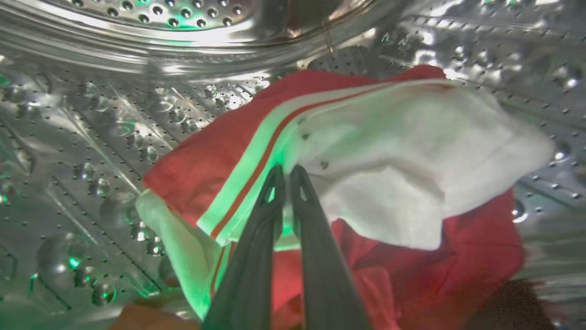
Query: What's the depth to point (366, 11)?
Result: 24.5 cm.
